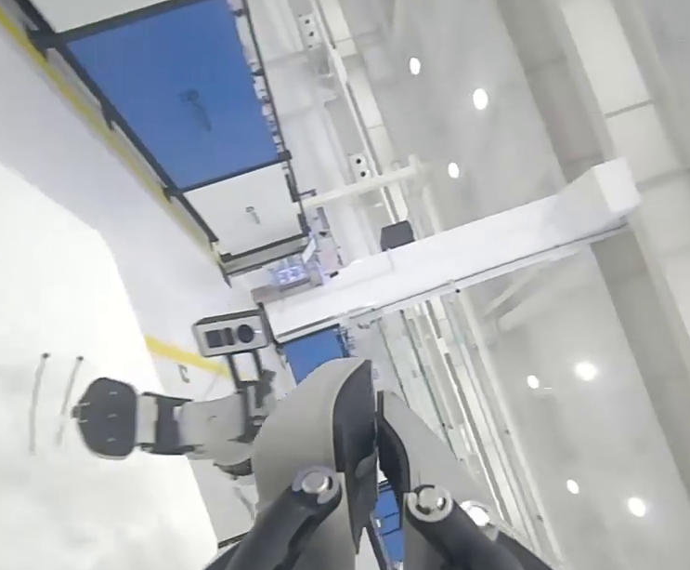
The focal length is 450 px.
point (543, 347) or point (160, 168) farther away:
point (543, 347)
distant one of point (683, 182), point (503, 286):
point (503, 286)
point (683, 182) distance from point (503, 286):
2.02 m
point (682, 70) compared to point (84, 99), nearer:
point (84, 99)
